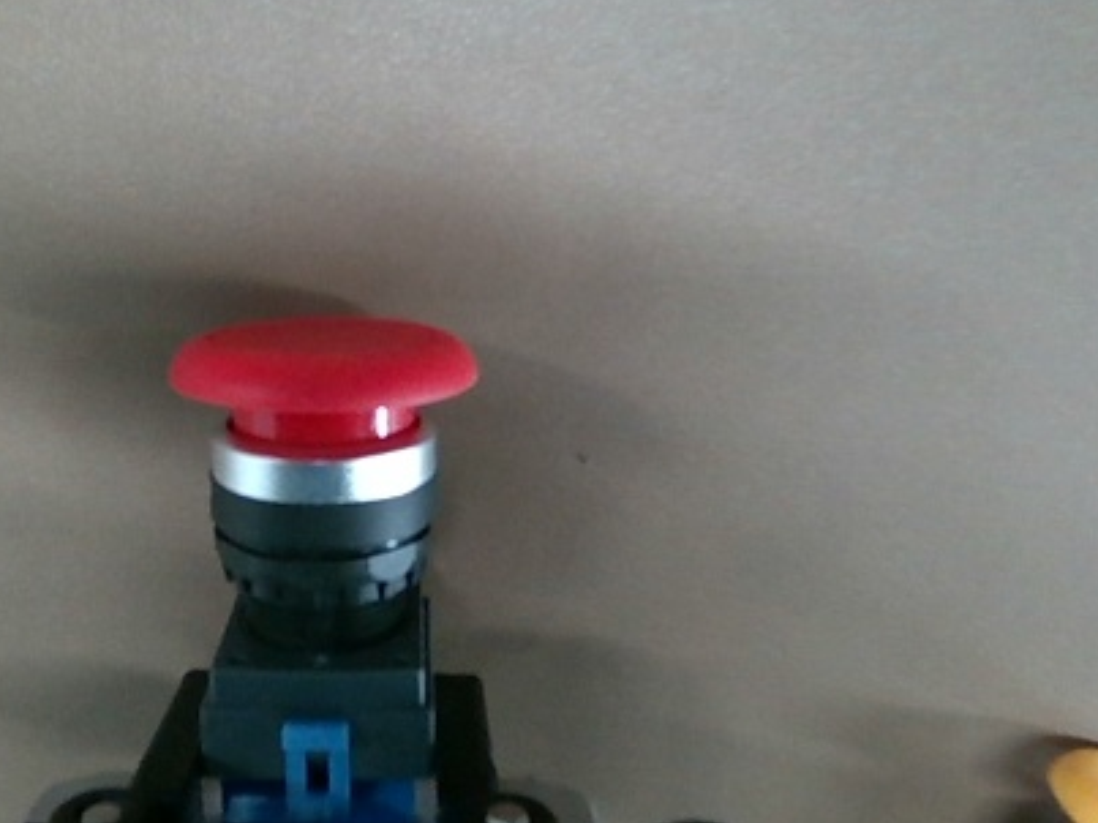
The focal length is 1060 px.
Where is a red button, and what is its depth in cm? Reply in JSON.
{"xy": [306, 382], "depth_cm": 12.3}
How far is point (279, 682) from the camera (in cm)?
12.7
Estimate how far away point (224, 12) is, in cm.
14.6
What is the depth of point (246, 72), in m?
0.148
